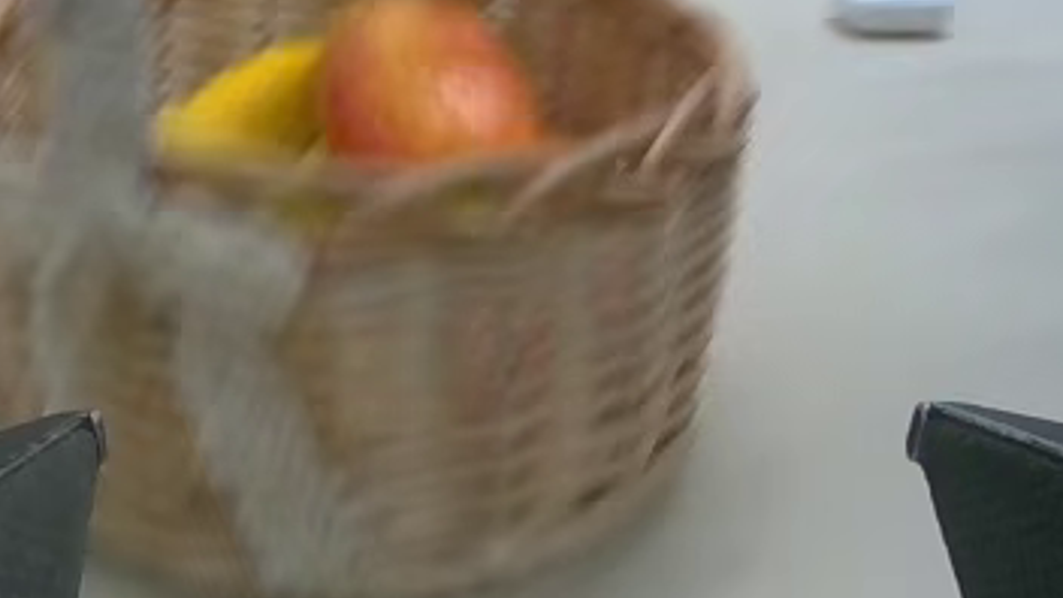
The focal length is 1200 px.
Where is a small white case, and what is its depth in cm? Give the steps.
Position in the image: (880, 7)
Edges: (834, 7), (952, 7)
Span in the image = 952 − 834 = 118 px
True span ≈ 5.5 cm
Distance = focal length × true span ÷ span in the image = 1200 × 5.5 ÷ 118 = 55.9 cm
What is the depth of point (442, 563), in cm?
24.8
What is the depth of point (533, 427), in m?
0.240
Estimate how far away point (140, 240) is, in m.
0.203
